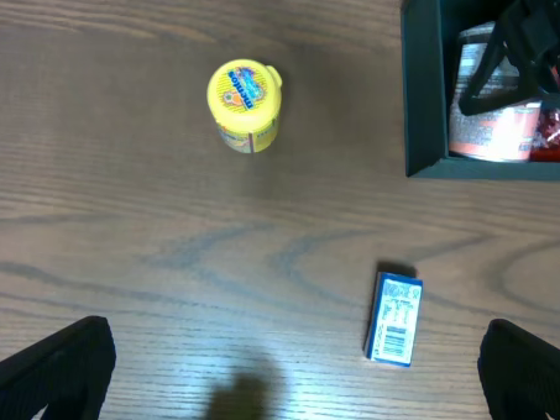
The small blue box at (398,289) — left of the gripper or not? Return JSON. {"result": false}
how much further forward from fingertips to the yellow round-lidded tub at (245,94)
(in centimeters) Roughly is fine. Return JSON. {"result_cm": 23}
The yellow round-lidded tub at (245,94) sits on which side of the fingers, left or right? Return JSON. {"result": "left"}
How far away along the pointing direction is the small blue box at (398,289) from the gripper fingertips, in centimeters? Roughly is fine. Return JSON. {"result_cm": 21}
